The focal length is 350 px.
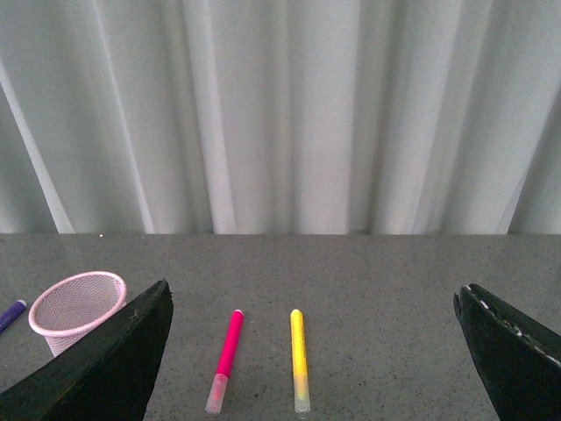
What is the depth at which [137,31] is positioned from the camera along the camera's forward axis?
0.483 meters

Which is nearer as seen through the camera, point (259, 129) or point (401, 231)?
point (259, 129)

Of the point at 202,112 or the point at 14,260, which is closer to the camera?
the point at 202,112

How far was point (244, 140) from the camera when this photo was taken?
1.864ft

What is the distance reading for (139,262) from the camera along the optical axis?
0.581m

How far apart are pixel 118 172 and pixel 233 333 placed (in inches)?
15.54

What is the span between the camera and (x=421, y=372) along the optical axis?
39.2 centimetres

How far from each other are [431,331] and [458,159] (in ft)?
1.075

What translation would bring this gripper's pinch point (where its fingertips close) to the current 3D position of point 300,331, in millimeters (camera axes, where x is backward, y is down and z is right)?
(-333, 123, 16)

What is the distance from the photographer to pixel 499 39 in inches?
20.09

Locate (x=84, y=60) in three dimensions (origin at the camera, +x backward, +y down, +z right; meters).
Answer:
(-0.537, -0.240, -0.305)

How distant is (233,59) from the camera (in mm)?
499

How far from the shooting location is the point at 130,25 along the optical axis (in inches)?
18.72

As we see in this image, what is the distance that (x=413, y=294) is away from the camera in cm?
50.7

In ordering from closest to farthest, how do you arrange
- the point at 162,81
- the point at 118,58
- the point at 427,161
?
the point at 118,58
the point at 162,81
the point at 427,161

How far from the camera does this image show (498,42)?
512 millimetres

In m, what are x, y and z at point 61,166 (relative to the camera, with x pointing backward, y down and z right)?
(-0.598, -0.084, -0.378)

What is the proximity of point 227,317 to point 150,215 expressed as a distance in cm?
27.5

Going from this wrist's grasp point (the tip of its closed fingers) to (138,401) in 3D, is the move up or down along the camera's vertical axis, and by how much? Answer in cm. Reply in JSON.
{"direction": "down", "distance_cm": 2.2}

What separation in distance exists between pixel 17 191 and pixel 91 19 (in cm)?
38.0

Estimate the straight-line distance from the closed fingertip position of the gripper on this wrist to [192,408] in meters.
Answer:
0.328

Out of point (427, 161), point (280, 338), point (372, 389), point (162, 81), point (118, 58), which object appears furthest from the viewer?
point (427, 161)

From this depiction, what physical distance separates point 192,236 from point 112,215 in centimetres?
18.3

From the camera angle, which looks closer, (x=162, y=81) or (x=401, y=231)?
(x=162, y=81)

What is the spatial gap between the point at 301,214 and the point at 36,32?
19.66 inches

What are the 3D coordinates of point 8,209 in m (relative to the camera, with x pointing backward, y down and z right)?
(-0.665, -0.011, -0.525)

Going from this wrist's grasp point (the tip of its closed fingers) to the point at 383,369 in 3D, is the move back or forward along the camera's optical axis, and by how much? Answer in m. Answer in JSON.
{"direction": "forward", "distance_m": 0.295}
